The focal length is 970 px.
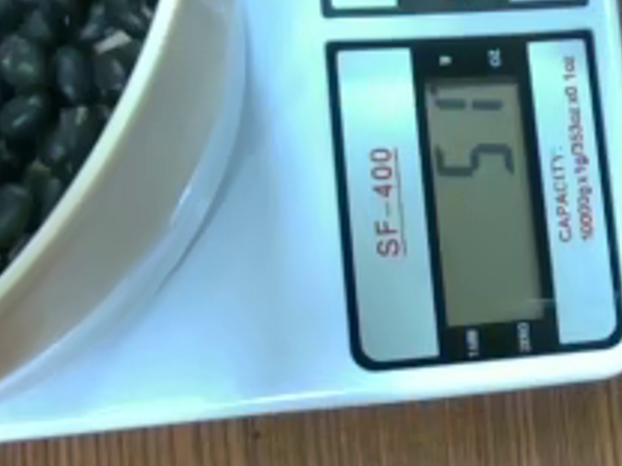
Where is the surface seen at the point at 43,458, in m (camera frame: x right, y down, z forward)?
(-0.057, 0.050, 0.231)

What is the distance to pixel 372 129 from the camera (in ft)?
0.675

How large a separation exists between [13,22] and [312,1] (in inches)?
2.22

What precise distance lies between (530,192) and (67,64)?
0.089 metres

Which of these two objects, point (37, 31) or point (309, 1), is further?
point (309, 1)

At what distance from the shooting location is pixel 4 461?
232 mm

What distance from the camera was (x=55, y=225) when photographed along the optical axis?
12.5 centimetres

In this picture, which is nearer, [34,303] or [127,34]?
[34,303]

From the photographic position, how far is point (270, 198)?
0.206 metres

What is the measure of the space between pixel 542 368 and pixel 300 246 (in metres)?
0.055

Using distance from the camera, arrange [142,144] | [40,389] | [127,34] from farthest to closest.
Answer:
[40,389], [127,34], [142,144]

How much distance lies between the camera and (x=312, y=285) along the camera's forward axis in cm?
20.2

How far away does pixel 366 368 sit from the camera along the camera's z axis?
0.647 ft

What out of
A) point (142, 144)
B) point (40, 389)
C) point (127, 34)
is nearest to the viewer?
point (142, 144)

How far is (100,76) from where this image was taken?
0.186 metres

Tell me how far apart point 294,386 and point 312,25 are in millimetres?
74

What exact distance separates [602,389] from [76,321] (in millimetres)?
114

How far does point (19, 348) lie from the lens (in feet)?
0.451

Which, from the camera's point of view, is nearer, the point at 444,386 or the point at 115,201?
the point at 115,201

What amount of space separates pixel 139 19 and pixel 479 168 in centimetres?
6.9

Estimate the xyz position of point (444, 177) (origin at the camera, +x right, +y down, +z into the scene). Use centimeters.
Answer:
(2.8, -1.2, 20.2)

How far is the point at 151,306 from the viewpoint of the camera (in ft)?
0.681

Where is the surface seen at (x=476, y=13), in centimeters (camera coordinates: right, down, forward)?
(3.5, -4.7, 20.8)
